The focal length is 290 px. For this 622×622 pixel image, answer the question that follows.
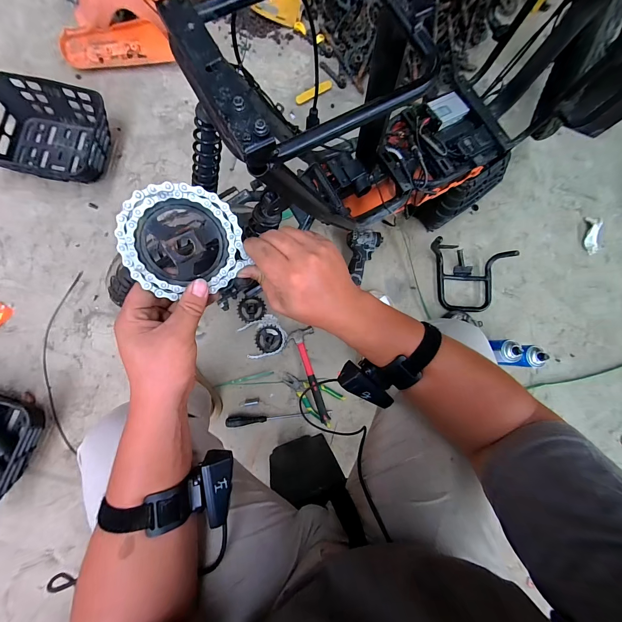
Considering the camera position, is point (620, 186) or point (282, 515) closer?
point (282, 515)

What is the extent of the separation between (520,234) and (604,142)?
35.0cm

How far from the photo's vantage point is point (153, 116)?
871 mm

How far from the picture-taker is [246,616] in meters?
0.330

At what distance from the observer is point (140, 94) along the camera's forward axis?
0.874m

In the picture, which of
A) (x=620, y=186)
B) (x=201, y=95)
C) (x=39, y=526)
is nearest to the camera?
(x=201, y=95)

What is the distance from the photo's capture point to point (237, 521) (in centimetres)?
36.3

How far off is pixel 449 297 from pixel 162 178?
38.31 inches

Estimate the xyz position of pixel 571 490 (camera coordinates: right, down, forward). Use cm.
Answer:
(20.8, 14.3, 22.8)

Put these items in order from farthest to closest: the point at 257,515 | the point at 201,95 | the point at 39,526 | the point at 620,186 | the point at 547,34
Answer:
the point at 620,186
the point at 39,526
the point at 547,34
the point at 257,515
the point at 201,95

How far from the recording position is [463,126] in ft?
2.247

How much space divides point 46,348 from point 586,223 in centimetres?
157.9

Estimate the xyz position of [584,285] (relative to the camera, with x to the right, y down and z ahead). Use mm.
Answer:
(836, -79, 871)

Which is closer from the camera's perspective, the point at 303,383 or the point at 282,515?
the point at 282,515

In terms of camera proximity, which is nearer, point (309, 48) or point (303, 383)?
point (303, 383)

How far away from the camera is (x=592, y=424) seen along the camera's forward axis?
0.896 m

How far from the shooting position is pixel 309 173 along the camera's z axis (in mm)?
642

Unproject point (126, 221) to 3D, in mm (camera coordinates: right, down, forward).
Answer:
(-158, -77, 245)

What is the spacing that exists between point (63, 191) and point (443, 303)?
117.1 centimetres

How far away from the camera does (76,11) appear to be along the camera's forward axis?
844 mm

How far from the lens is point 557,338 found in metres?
0.889

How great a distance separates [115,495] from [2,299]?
0.853 meters

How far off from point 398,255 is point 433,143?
332 mm
